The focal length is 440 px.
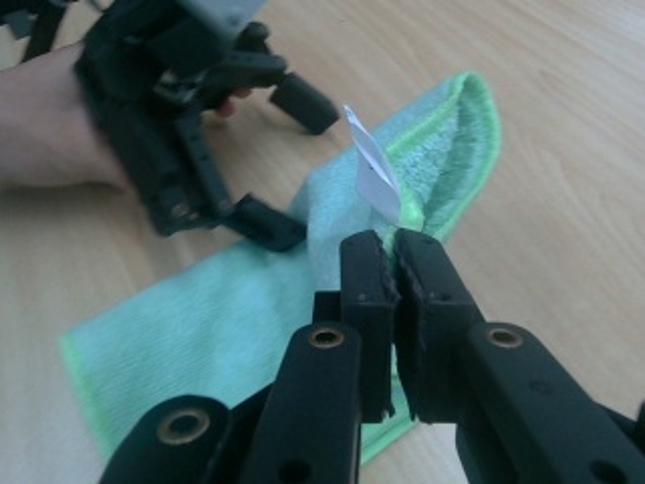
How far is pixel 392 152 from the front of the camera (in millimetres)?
163

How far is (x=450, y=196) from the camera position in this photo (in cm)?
16.5

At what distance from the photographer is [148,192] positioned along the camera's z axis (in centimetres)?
20.1

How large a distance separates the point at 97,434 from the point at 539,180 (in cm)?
26.0

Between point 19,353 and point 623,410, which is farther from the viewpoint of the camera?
point 19,353

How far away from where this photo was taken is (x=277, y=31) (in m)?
0.362

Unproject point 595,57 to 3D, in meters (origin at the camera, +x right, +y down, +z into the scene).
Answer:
(0.199, -0.135, 0.306)

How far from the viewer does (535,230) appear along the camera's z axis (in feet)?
0.758

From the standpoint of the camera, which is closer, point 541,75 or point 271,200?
point 271,200

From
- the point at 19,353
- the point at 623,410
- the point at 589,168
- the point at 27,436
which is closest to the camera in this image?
the point at 623,410

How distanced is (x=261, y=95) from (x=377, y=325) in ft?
0.899

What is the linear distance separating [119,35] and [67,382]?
158 millimetres

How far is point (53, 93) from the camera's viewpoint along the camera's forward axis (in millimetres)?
218

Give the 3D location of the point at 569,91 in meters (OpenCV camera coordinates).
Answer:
(0.169, -0.103, 0.289)

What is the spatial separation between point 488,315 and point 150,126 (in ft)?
0.583

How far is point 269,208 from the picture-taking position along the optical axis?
22.1cm

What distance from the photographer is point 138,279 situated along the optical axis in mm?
241
